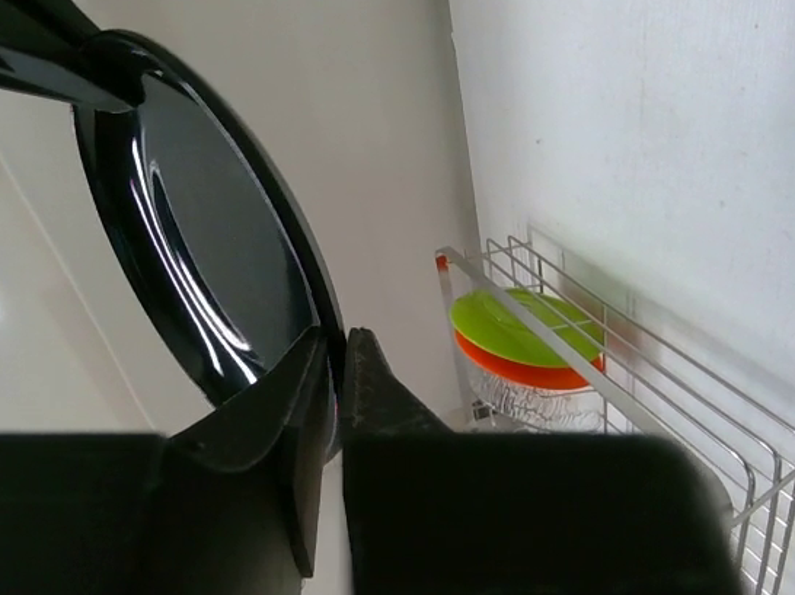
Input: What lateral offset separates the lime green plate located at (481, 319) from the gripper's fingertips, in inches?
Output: right: 4.8in
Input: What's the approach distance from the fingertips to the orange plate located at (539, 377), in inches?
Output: approximately 7.0in
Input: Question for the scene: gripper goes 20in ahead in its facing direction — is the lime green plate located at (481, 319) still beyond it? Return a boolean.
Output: false
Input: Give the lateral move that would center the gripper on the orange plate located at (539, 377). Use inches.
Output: right: 6.7in
